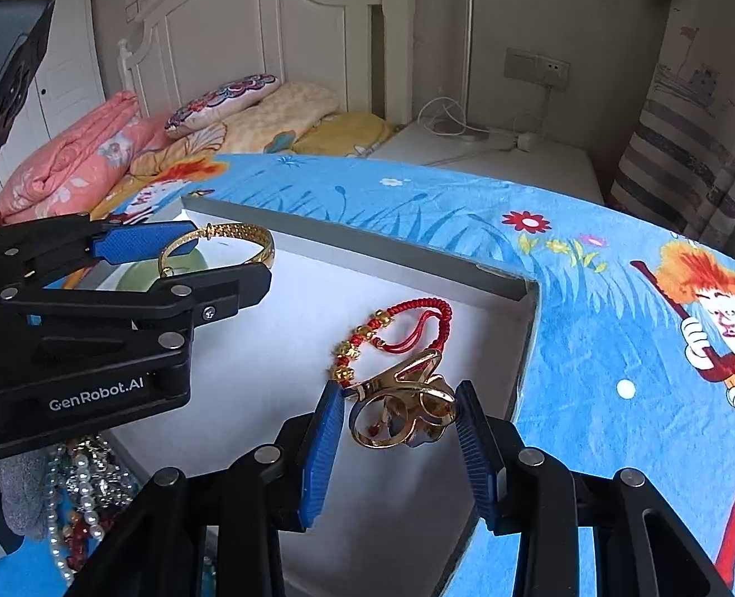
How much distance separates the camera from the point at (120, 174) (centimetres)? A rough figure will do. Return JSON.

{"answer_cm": 87}

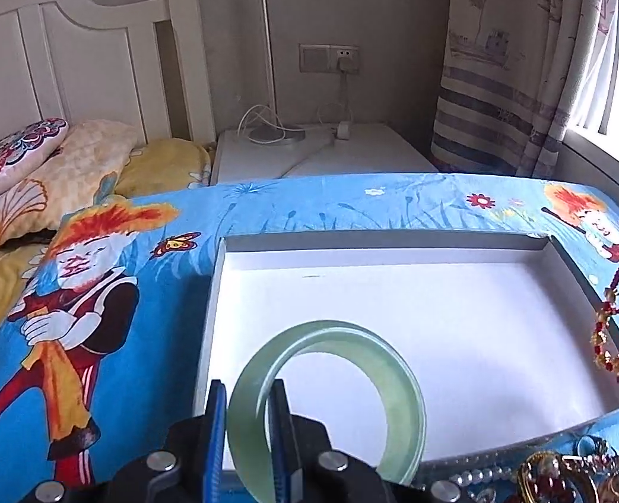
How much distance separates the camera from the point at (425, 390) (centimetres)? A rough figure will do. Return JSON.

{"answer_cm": 20}

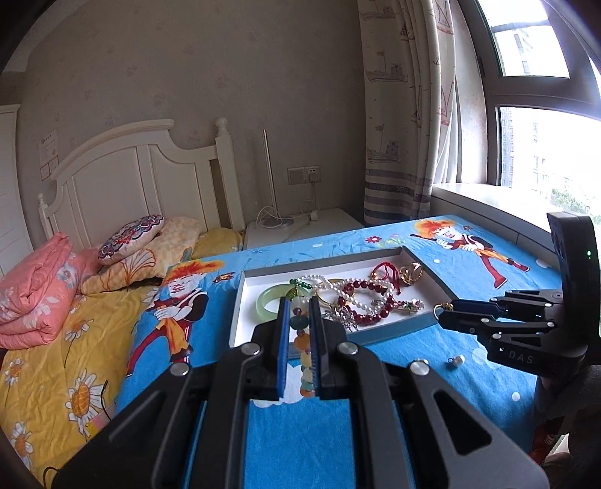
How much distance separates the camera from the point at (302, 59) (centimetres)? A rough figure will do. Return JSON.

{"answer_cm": 92}

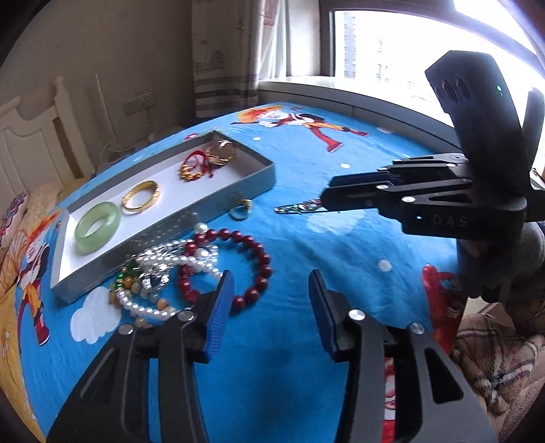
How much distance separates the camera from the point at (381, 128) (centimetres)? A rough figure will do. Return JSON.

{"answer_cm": 41}

